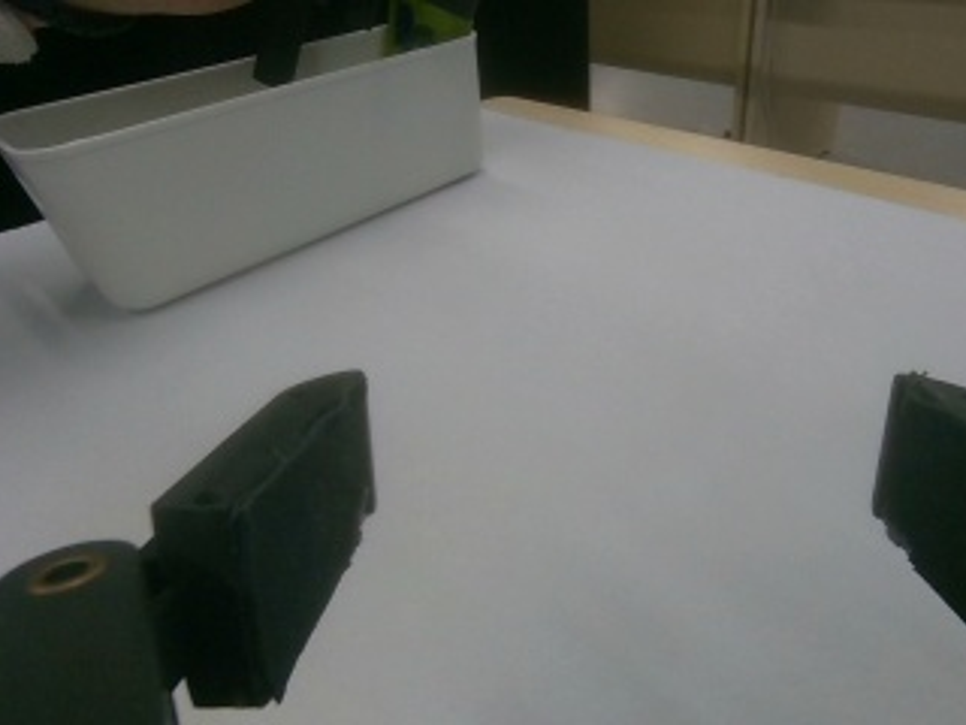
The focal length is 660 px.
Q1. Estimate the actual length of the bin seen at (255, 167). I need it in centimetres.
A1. 25.8 centimeters

